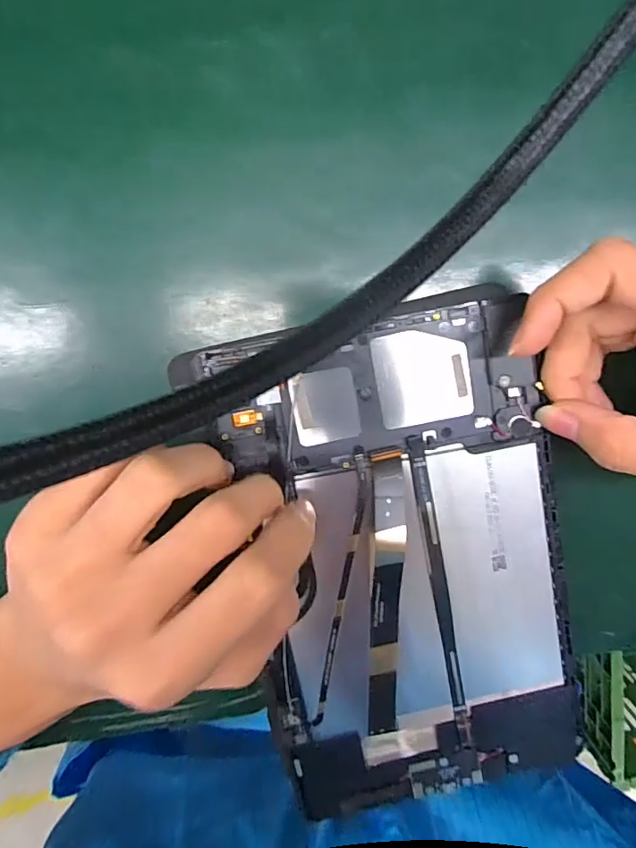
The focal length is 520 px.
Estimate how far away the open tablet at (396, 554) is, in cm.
24.6
